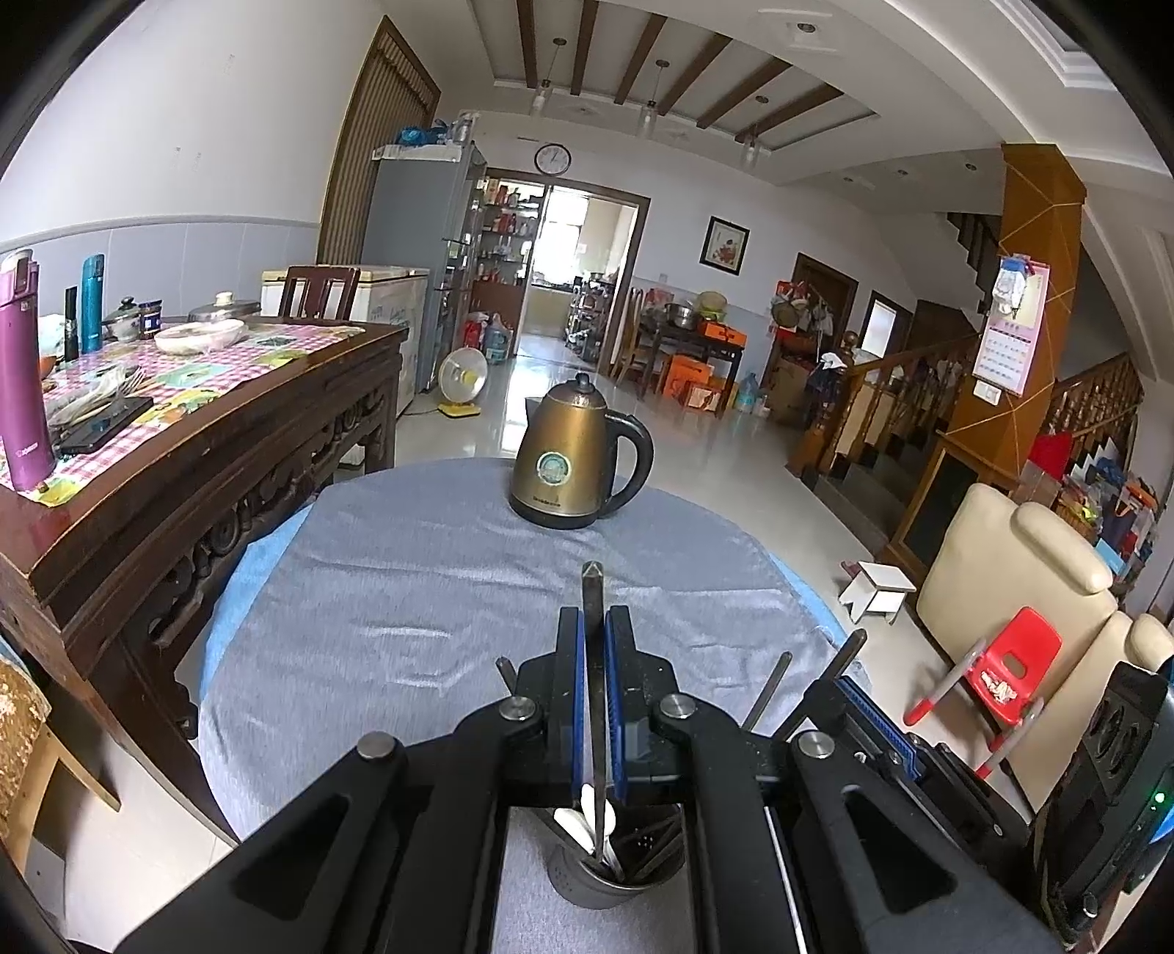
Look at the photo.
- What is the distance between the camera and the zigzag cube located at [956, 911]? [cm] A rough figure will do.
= No zigzag cube in view.
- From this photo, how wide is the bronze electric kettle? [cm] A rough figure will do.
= 21
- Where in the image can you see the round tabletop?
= [412, 588]
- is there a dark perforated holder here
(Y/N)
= Y.
